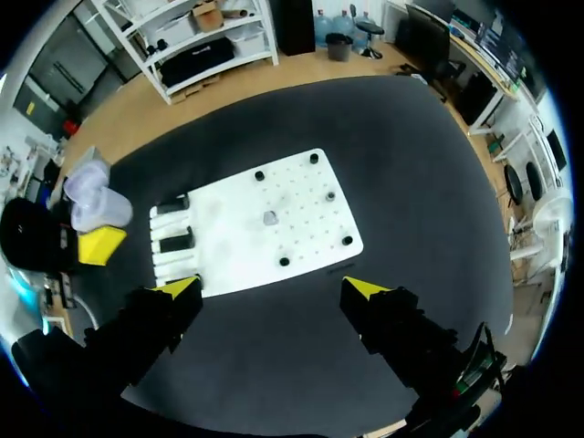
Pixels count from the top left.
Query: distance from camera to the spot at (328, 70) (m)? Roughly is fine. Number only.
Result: 1.35
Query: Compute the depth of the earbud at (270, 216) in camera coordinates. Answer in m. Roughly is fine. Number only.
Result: 0.22
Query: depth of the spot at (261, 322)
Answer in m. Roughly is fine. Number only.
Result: 0.22
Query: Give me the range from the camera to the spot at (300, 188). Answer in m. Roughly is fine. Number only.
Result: 0.26
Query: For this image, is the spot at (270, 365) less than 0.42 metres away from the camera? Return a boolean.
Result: True
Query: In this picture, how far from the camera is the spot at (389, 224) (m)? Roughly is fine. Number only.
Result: 0.23
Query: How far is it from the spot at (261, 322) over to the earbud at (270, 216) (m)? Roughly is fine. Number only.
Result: 0.14
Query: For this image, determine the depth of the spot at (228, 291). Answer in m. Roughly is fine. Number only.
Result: 0.23
